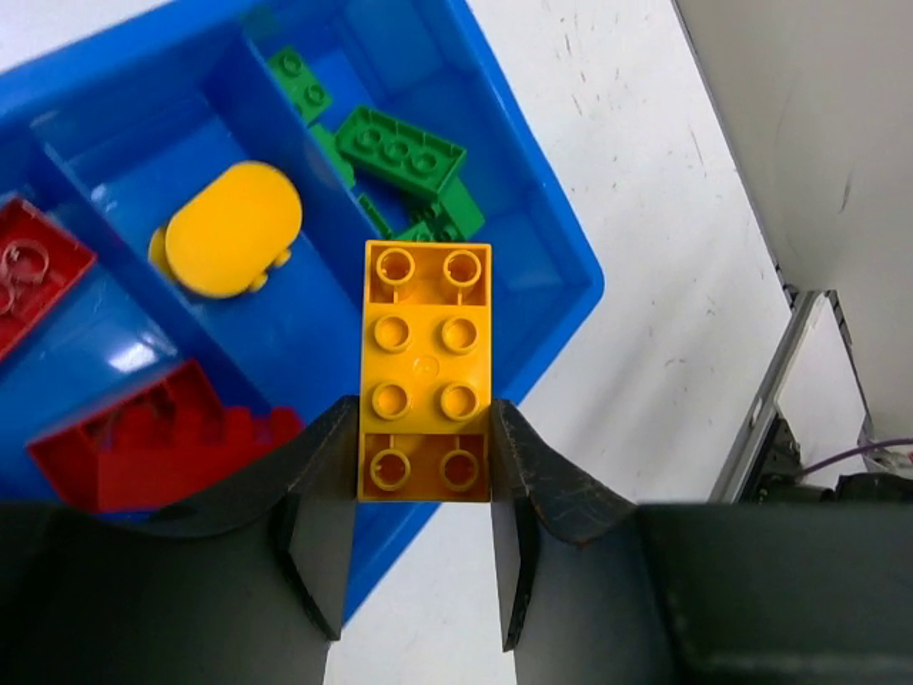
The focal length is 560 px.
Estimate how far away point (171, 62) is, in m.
0.184
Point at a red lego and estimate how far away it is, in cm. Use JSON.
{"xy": [43, 260], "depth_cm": 19.9}
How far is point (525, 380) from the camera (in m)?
0.264
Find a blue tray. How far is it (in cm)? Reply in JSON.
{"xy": [121, 122], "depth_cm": 20.8}
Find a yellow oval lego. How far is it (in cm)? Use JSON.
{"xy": [236, 229], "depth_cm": 22.9}
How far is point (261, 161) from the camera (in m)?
0.259
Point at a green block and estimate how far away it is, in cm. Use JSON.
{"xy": [385, 146], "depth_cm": 28.2}
